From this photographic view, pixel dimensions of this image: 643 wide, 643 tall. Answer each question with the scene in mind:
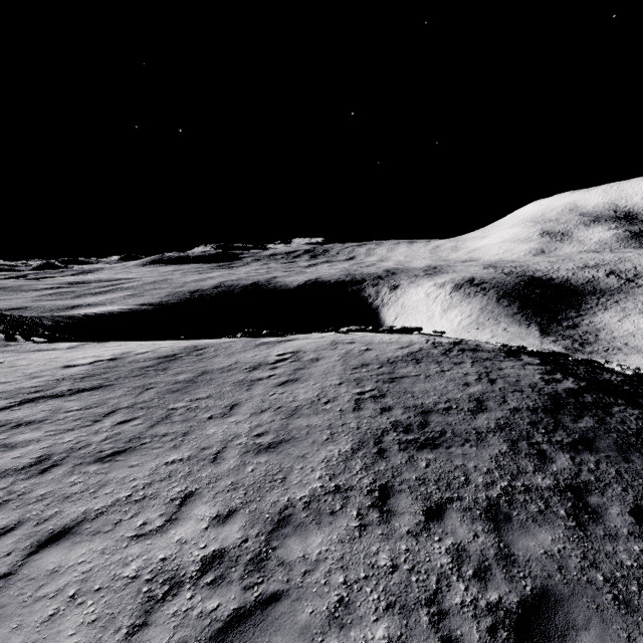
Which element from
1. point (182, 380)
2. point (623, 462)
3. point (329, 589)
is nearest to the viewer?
point (329, 589)

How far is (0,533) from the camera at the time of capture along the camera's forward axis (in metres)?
6.05

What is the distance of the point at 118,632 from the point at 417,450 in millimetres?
6543

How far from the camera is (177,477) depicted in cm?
737

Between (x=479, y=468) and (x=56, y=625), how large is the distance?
8.08 metres

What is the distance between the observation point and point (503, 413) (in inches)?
400

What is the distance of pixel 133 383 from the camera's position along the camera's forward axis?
13.3 m

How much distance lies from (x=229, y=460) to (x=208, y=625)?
365 cm

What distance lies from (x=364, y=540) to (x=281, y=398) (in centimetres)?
603

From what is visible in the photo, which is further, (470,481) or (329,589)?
(470,481)

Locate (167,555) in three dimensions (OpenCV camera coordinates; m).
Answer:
(-2.62, 3.96, 5.46)

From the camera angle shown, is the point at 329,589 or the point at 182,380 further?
the point at 182,380

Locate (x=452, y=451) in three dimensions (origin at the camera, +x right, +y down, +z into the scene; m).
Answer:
(3.35, 3.32, 8.20)

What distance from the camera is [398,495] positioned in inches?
263

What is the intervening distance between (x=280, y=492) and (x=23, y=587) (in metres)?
4.22

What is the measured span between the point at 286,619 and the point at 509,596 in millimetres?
3293

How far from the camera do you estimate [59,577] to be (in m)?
5.16

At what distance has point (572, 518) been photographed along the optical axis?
6215mm

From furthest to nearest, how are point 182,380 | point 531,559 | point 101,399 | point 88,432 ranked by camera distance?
point 182,380, point 101,399, point 88,432, point 531,559

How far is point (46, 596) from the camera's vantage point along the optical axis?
4.87m

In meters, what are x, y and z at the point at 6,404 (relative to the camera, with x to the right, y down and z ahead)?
(-11.60, 3.05, 11.84)

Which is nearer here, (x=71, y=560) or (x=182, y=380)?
(x=71, y=560)

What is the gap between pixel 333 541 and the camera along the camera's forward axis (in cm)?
564
